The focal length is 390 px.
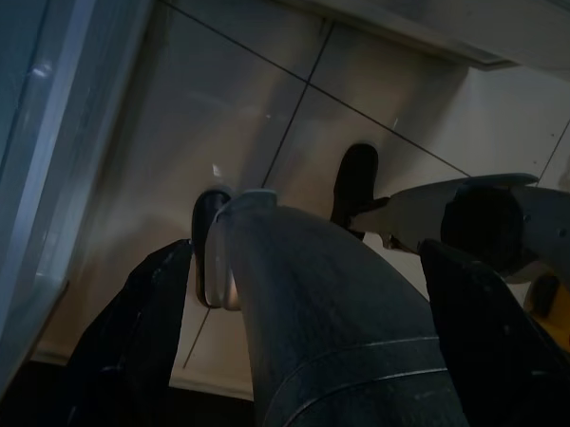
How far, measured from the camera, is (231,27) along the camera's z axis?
56.9 centimetres

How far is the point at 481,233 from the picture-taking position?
334 mm

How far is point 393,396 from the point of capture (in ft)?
0.34

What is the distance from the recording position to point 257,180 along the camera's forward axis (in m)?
0.62

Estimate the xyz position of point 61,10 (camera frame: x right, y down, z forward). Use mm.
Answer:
(-157, -143, 270)

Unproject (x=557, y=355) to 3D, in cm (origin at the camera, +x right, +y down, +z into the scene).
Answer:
(4.9, 2.6, 6.9)

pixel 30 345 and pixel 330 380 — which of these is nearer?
pixel 330 380

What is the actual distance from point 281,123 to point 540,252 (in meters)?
0.42

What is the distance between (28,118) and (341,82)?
473 mm

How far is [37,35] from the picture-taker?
273mm

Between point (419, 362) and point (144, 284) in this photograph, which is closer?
point (144, 284)

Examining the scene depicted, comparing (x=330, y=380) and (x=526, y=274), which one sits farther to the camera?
(x=526, y=274)

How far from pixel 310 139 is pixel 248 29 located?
7.47 inches

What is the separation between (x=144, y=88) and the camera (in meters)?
0.55

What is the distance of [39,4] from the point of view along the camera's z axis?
27.0 centimetres

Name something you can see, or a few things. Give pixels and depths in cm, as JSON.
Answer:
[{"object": "tiled floor", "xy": [260, 112], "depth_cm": 60.5}]

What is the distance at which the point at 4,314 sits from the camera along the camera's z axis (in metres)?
0.29

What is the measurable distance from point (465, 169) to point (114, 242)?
644mm
